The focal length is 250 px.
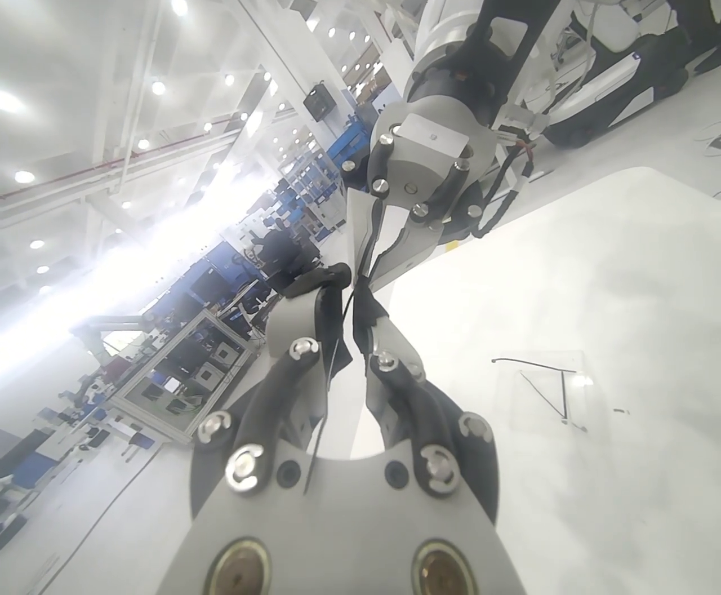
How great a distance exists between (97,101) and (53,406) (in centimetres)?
852.8

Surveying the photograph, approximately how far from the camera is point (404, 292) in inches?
30.40

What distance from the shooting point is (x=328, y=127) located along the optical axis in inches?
264.98

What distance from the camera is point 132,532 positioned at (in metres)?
2.229

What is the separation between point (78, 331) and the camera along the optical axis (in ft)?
8.540

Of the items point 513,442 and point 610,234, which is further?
point 610,234

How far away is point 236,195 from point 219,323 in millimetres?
8128

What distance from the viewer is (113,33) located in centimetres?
603.3

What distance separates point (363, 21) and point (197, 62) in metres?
5.859

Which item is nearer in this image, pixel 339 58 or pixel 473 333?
pixel 473 333

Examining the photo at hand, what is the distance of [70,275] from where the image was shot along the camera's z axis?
361.49 inches

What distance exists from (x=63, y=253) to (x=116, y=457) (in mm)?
8794

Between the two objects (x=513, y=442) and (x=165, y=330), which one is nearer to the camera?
(x=513, y=442)

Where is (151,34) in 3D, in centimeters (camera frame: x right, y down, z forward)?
(-505.1, -674.0, 649.0)

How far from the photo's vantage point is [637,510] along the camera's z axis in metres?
0.226

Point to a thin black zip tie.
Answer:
[347,306]

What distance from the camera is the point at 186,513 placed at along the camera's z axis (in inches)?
74.74

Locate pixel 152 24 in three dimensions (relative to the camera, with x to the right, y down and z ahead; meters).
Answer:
(-4.878, -6.821, 6.323)
